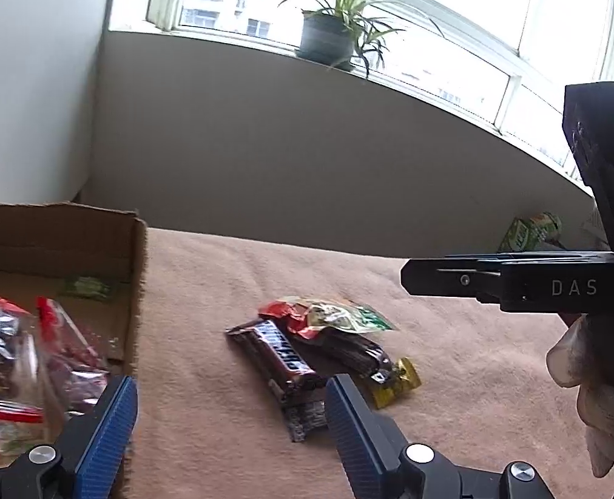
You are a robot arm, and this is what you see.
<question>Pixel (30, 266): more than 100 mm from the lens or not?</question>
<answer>Yes</answer>
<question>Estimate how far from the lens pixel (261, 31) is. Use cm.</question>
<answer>128.7 cm</answer>
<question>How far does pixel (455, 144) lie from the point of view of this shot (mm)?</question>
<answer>826 mm</answer>
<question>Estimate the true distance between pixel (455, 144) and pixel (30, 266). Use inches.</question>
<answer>34.1 in</answer>
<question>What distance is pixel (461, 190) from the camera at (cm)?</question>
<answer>89.4 cm</answer>
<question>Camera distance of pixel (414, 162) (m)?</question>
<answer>0.828 m</answer>
